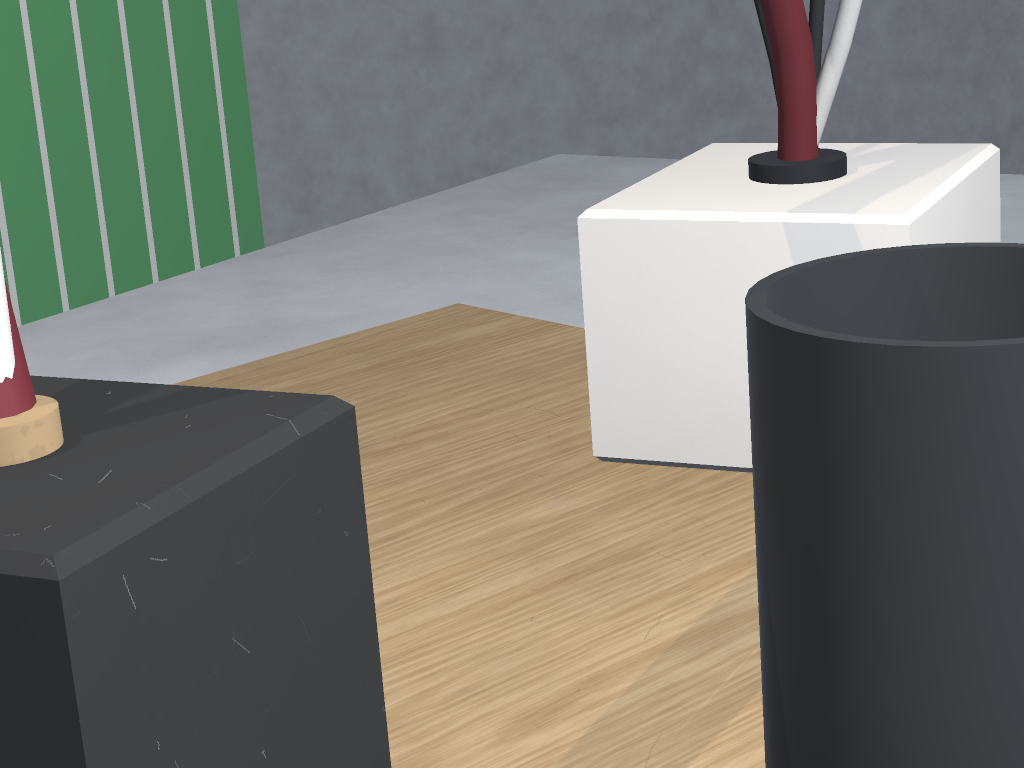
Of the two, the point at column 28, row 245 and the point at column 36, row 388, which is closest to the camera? point at column 36, row 388
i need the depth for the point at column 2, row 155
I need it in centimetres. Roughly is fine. 103
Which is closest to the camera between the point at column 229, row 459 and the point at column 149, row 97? point at column 229, row 459
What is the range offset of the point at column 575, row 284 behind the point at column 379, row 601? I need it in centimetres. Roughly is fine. 30
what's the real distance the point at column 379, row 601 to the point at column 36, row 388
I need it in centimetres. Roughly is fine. 19
